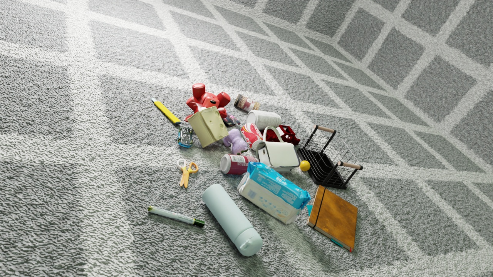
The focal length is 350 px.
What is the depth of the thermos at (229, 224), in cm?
92.8
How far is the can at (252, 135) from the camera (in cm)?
133.0
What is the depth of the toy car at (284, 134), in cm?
144.4
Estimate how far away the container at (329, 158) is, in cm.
138.7
